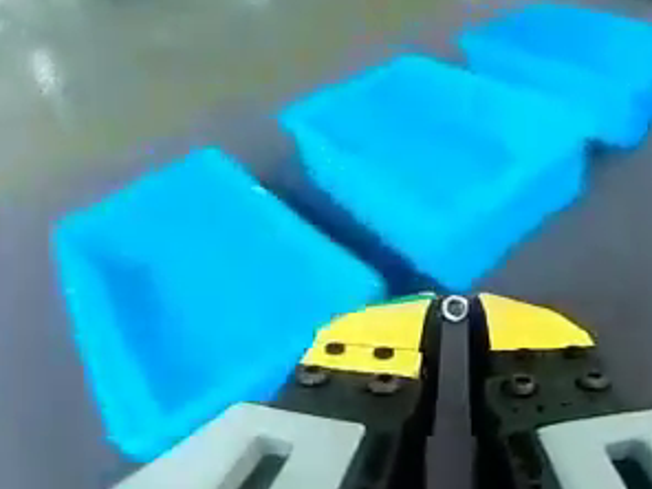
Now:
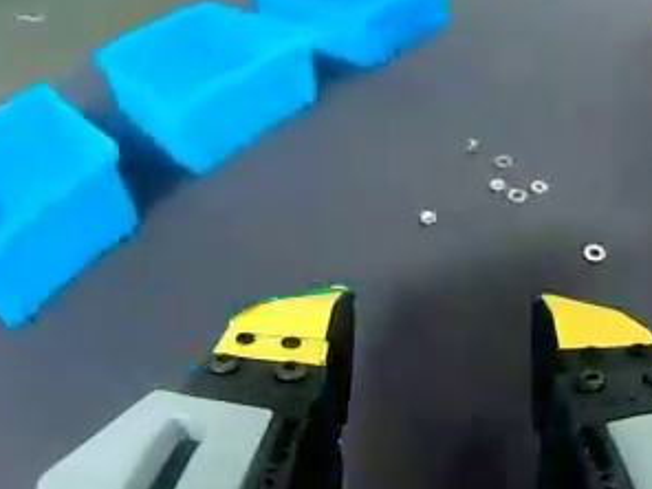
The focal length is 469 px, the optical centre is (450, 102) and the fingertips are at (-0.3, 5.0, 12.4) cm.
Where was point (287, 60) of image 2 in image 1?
[568, 156]
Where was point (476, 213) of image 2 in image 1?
out of view
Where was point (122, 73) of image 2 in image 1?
[321, 142]
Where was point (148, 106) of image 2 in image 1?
[368, 193]
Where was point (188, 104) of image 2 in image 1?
[453, 210]
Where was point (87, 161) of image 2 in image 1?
[298, 261]
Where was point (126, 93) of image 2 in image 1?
[329, 168]
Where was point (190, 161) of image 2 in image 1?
[440, 272]
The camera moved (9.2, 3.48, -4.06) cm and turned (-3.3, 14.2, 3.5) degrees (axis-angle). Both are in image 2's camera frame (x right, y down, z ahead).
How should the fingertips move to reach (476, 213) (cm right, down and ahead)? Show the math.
In image 1: out of view, so can't triangulate
Depth ≈ 22.7 cm
Right of the camera = (x - centre x) × depth / focal length = (476 - 450) × 22.7 / 469 = 1.3 cm
Down from the camera = (y - centre y) × depth / focal length = (213 - 102) × 22.7 / 469 = 5.4 cm
From the fingertips = (right, down, depth) - fingertips = (1.3, 5.4, 22.7) - (-0.3, 5.0, 12.4) = (1.6, 0.4, 10.3) cm
Between the fingers? no
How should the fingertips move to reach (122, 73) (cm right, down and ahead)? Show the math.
In image 1: (321, 142)
Lens distortion: too large to triangulate
Depth ≈ 25.4 cm
Right of the camera ≈ -21.7 cm
Down from the camera ≈ -1.9 cm
From the fingertips = (right, down, depth) - fingertips = (-21.7, -1.9, 25.4) - (-0.3, 5.0, 12.4) = (-21.4, -6.9, 13.0) cm
Between the fingers? no
